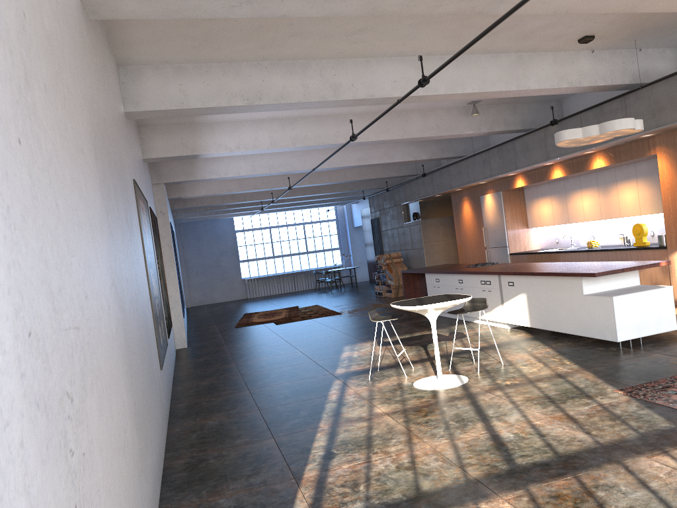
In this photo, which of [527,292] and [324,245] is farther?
[324,245]

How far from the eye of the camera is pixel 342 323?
1288cm

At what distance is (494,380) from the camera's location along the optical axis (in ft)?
21.1

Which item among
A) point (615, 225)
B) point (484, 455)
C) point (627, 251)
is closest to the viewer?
point (484, 455)

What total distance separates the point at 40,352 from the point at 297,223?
2484 centimetres

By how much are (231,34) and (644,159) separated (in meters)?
6.80

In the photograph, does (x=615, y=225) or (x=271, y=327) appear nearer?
(x=615, y=225)

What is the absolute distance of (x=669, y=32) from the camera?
7896 mm

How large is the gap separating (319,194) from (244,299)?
802 cm

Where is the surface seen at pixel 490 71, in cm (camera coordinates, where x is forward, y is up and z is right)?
(782, 260, 170)

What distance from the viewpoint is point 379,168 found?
16528 mm

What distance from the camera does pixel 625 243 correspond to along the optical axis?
1045 centimetres

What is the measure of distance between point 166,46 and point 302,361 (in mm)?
4893

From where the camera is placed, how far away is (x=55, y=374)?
175 cm

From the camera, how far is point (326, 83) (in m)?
7.16

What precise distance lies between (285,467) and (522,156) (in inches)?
331

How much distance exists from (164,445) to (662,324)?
19.3 ft

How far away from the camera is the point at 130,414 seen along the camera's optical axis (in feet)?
11.0

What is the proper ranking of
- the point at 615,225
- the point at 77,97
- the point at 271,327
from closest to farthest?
the point at 77,97
the point at 615,225
the point at 271,327

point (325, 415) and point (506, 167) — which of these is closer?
point (325, 415)

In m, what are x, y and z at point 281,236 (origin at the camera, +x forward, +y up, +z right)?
(26.07, 1.35, -3.63)

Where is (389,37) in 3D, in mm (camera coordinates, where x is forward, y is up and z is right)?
(6680, 2616, 298)

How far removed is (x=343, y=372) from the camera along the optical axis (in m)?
7.88
